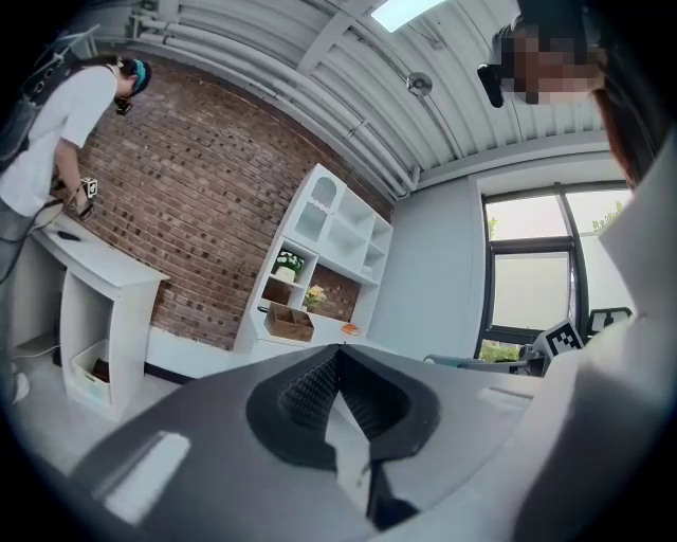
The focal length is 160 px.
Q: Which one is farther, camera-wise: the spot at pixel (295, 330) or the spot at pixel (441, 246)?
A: The spot at pixel (441, 246)
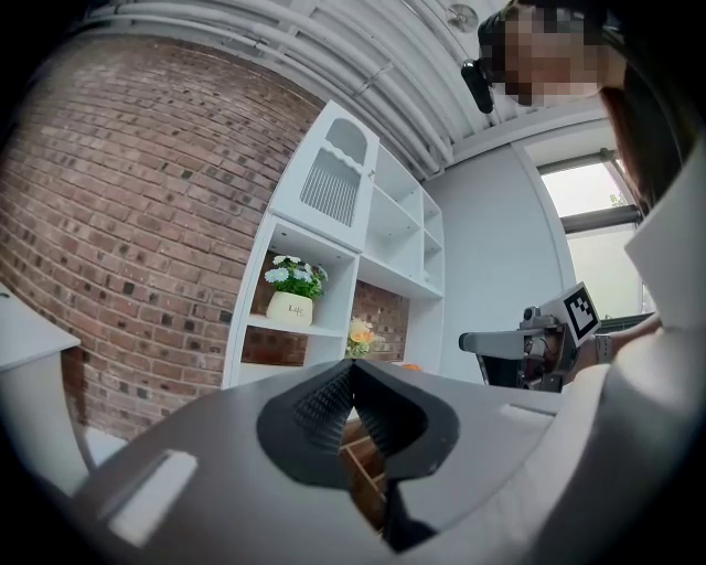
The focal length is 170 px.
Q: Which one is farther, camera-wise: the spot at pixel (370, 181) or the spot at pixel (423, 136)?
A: The spot at pixel (423, 136)
